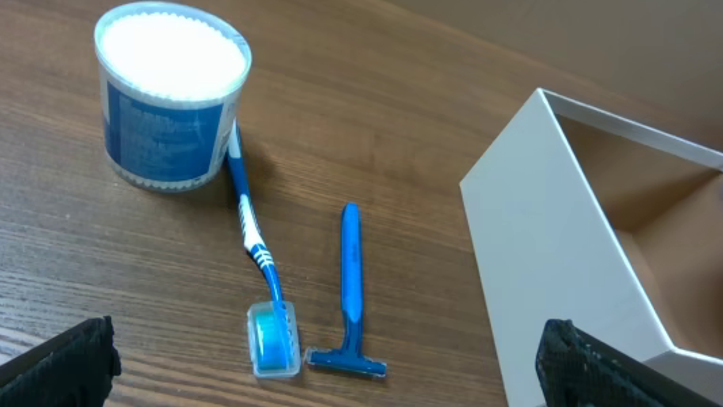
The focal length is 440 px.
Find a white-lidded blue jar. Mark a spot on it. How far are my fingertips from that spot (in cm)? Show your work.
Where the fingertips would meet: at (325, 341), depth: about 9.5 cm
White-lidded blue jar: at (172, 71), depth: about 22.4 cm
Ahead = object depth - fingertip depth = 22.4 - 9.5 = 12.9 cm
Right of the fingertips: about -7.9 cm
Down from the fingertips: about -9.2 cm
Straight-line distance = sqrt(ahead^2 + right^2 + down^2) = sqrt(12.9^2 + (-7.9)^2 + (-9.2)^2) = 17.7 cm
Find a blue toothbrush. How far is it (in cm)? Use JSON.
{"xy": [271, 327], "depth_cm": 22.6}
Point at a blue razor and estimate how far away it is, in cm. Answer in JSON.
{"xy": [345, 360], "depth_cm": 22.9}
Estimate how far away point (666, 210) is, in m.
0.378
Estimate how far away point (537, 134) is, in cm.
27.8
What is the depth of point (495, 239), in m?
0.298
